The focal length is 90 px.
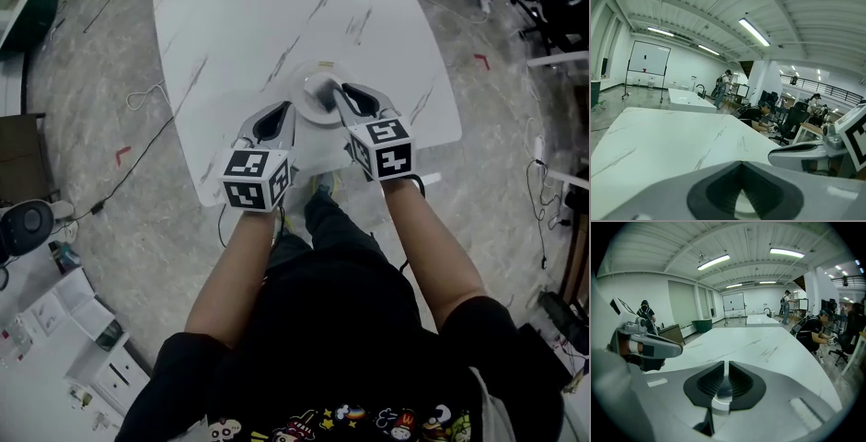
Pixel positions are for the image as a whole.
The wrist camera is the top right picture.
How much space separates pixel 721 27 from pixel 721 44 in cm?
172.0

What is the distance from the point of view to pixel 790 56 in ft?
8.564

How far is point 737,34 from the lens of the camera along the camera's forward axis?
2.794 m

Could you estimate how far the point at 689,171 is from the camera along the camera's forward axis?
0.681ft

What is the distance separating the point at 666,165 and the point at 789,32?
10.403 feet

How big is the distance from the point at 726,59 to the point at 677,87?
312.2 cm

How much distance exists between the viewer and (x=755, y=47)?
10.884 ft

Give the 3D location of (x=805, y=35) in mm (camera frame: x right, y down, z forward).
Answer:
(1845, -1910, 1568)

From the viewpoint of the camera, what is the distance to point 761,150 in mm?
377

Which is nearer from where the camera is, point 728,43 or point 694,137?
point 694,137

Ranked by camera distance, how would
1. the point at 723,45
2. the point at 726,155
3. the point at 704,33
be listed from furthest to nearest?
the point at 723,45
the point at 704,33
the point at 726,155

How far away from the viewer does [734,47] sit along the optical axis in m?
4.066

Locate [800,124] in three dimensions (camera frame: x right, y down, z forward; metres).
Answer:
(1.373, 0.271, 1.514)

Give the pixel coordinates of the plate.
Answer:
(744, 206)

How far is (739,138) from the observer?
443 millimetres

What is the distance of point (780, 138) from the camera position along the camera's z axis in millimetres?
2109

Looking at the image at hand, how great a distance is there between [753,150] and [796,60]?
360.7 centimetres

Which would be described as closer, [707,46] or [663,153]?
[663,153]
